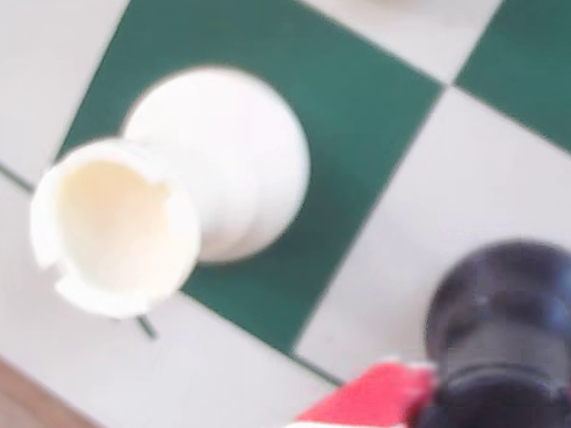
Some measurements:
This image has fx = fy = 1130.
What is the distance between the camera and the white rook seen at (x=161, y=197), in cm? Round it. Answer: About 10 cm.
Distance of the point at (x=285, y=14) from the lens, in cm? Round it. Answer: About 12 cm.
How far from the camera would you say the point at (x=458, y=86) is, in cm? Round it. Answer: About 12 cm.
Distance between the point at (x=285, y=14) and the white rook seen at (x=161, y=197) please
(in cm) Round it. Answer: About 3 cm.
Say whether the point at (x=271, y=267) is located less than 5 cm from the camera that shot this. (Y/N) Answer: N.
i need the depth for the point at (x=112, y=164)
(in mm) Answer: About 99 mm.
